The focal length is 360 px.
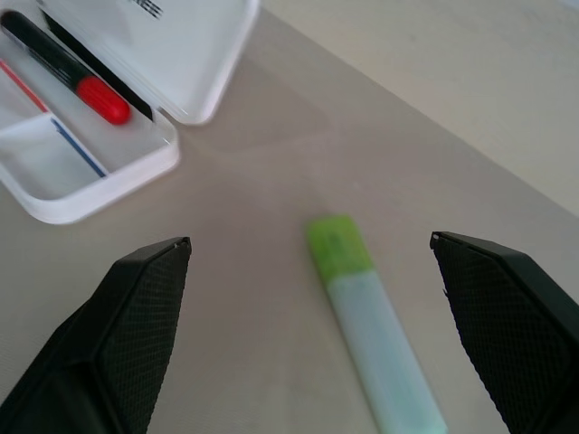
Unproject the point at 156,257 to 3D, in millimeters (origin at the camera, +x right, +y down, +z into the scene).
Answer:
(-28, 9, 78)

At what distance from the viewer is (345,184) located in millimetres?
281

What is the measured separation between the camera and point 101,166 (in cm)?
22.4

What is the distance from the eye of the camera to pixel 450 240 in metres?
0.094

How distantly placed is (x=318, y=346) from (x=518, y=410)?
0.137 m

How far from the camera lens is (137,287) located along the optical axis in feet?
0.218

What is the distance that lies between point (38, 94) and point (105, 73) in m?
0.048

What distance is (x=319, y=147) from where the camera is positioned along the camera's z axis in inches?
11.95

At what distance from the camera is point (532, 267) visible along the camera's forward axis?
0.234 feet

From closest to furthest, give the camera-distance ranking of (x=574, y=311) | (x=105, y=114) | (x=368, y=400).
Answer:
(x=574, y=311) < (x=368, y=400) < (x=105, y=114)

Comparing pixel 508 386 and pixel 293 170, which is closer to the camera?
pixel 508 386

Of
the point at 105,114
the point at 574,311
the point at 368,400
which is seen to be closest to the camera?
the point at 574,311

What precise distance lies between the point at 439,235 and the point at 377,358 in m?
0.116

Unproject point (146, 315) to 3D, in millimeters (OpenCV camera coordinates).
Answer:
(-27, 19, 69)

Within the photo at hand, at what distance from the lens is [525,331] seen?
0.209 ft

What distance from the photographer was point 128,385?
0.063m

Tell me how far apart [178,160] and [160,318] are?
18.9 centimetres

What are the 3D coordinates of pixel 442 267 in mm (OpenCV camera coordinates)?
(44, 14, 98)

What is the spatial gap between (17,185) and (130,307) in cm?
18.4

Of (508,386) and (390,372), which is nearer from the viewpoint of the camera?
(508,386)

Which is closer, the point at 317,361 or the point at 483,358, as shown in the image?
the point at 483,358

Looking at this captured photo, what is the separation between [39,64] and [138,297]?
0.947 feet

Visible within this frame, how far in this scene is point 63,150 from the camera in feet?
0.748
